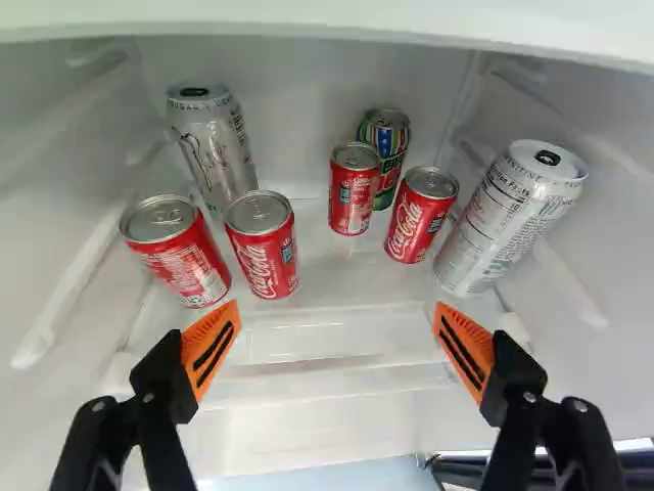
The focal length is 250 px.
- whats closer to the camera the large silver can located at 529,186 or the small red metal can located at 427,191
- The large silver can.
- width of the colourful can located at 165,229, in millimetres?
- I'd estimate 57 millimetres.
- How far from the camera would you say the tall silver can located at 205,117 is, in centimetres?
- The tall silver can located at 205,117 sits about 20.8 centimetres away.
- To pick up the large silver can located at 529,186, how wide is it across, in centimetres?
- I'd put it at 6.4 centimetres.
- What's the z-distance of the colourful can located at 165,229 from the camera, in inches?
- The colourful can located at 165,229 sits about 7.3 inches away.
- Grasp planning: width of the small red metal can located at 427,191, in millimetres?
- Something like 51 millimetres.
